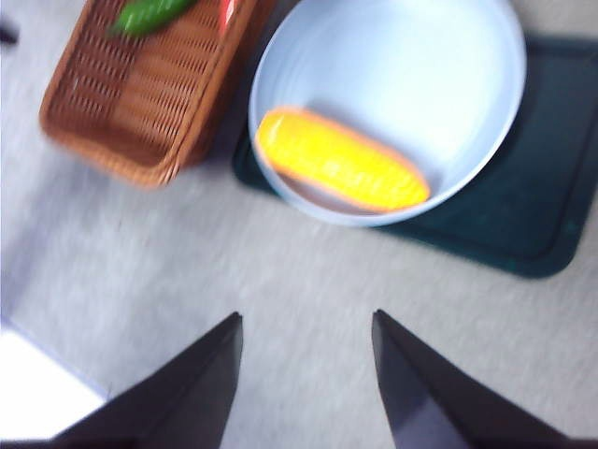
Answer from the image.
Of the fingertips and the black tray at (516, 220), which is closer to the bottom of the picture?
the fingertips

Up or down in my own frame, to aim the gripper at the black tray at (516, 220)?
down

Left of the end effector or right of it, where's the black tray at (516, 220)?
right

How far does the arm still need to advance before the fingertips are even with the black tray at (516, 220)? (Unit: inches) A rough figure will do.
6

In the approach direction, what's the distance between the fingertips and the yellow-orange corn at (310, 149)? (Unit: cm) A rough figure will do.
19

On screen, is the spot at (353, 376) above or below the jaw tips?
below

